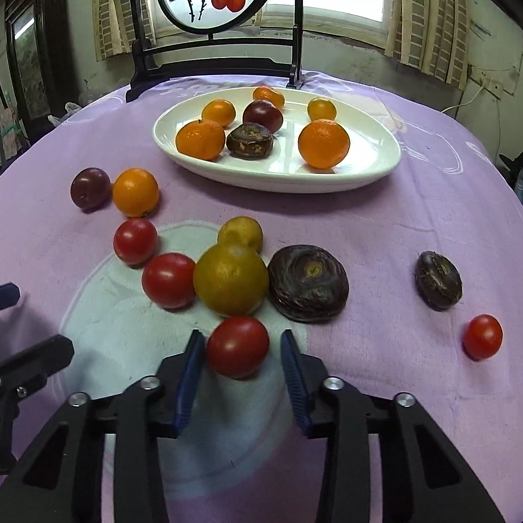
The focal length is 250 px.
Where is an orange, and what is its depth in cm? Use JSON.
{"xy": [322, 142], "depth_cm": 16.8}
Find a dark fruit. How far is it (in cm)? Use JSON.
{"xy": [309, 282], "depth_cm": 12.2}
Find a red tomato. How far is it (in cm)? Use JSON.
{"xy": [237, 345], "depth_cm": 10.3}
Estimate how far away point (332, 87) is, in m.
0.37
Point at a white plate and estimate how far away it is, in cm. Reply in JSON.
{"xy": [374, 153], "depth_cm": 21.0}
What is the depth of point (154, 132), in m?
0.19
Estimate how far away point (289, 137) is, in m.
0.24
